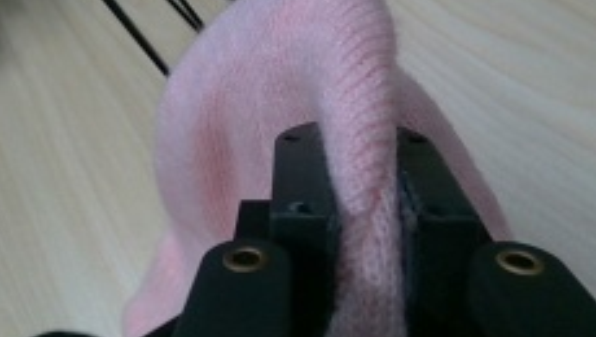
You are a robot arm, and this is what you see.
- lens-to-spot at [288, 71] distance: 10.7 centimetres.
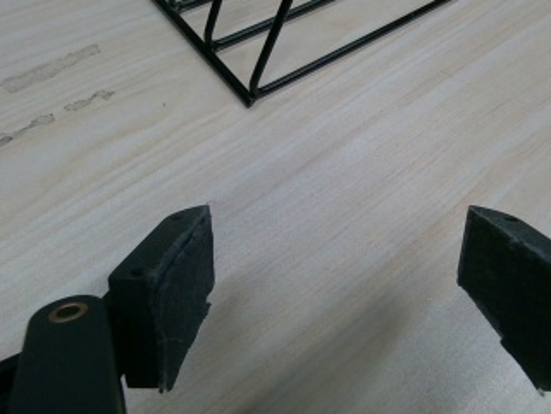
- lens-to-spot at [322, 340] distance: 11.7 centimetres.
